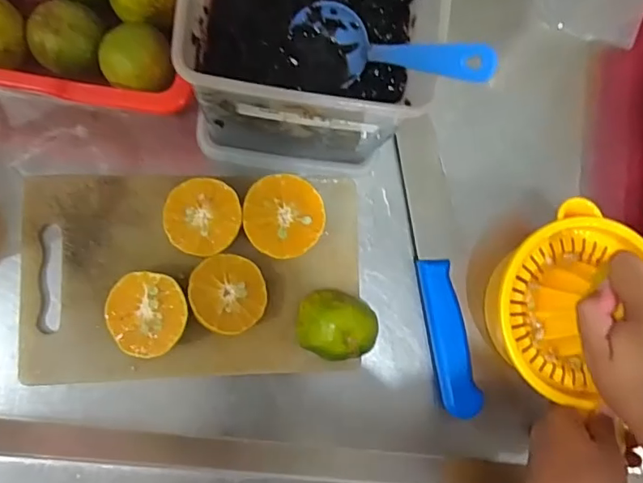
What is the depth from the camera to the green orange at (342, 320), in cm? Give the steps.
Edges: (295, 324), (378, 324)
Real size parallel to the image plane ≈ 6.1 cm
Size in the image = 378 - 295 = 83 px
Focal length ≈ 510 px
Distance = focal length * real size / size in the image = 510 * 6.1 / 83 = 37.5 cm
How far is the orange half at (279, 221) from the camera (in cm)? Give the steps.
Edges: (284, 173), (284, 259)
Real size parallel to the image plane ≈ 6.3 cm
Size in the image = 259 - 173 = 86 px
Distance = focal length * real size / size in the image = 510 * 6.3 / 86 = 37.4 cm
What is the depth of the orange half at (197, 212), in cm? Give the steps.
Edges: (162, 217), (242, 217)
Real size parallel to the image plane ≈ 5.8 cm
Size in the image = 242 - 162 = 80 px
Distance = focal length * real size / size in the image = 510 * 5.8 / 80 = 37.0 cm
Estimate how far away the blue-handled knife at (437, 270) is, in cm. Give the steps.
Edges: (411, 120), (464, 420)
Real size parallel to the image plane ≈ 24.0 cm
Size in the image = sqrt((464 - 411)^2 + (420 - 120)^2) = 305 px
Distance = focal length * real size / size in the image = 510 * 24.0 / 305 = 40.1 cm
